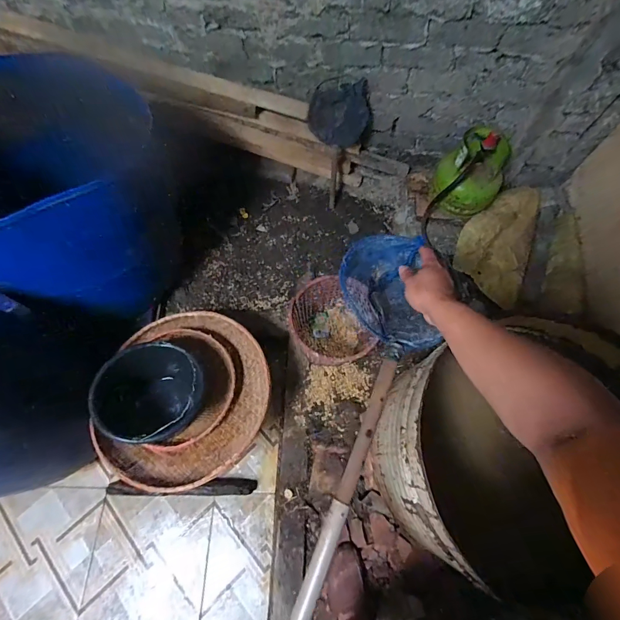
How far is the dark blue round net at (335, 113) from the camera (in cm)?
139.3
